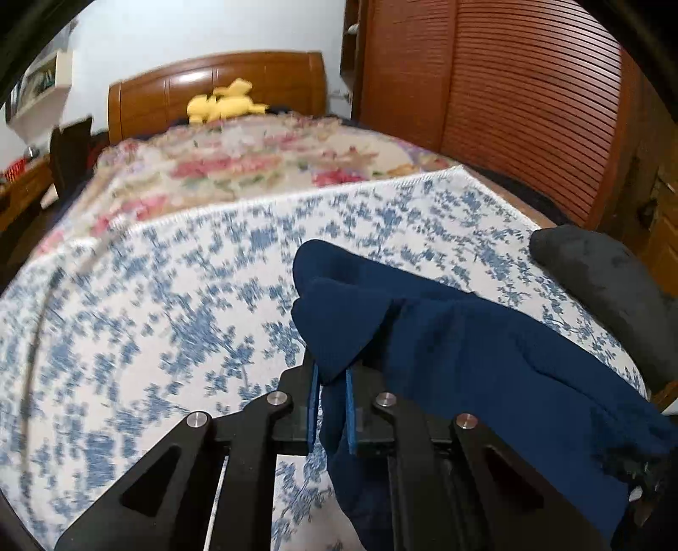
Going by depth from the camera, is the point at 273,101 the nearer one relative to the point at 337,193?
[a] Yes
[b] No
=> b
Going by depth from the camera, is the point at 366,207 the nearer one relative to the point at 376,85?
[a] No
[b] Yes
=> b
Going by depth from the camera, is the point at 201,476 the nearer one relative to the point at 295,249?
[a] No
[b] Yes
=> b
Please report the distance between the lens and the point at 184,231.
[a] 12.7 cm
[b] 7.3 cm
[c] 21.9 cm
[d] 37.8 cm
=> d
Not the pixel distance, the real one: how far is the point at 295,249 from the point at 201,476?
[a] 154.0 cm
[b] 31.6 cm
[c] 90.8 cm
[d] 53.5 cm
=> b
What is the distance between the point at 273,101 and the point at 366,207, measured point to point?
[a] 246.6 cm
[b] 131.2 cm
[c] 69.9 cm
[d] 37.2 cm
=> b
